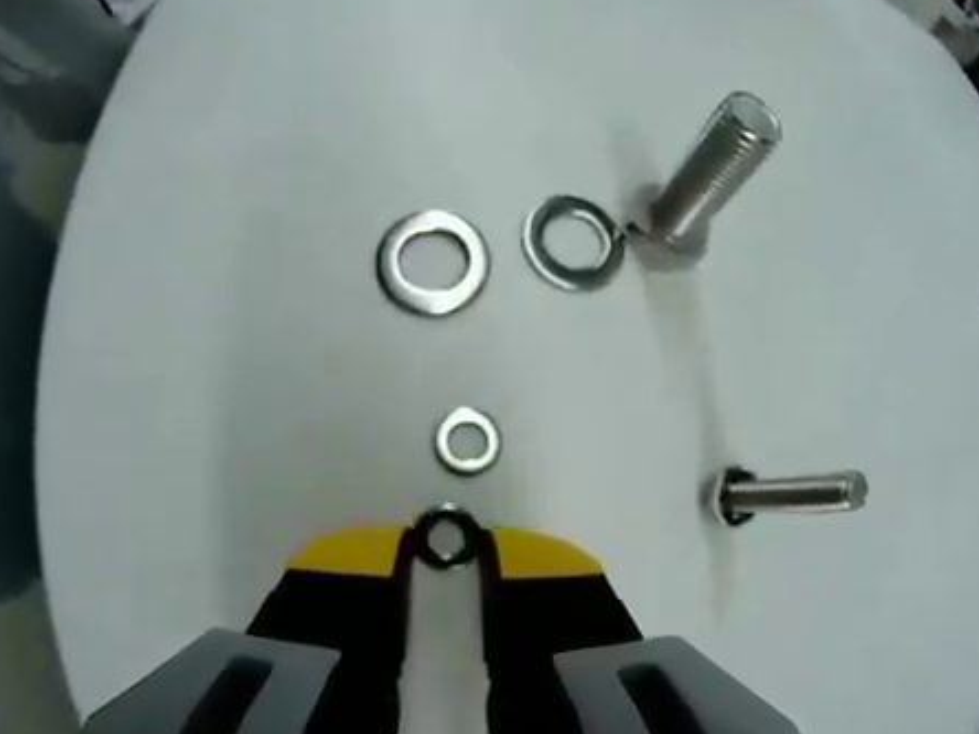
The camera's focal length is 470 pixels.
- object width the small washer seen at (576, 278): 3.3 centimetres
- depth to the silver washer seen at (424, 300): 14.2 centimetres
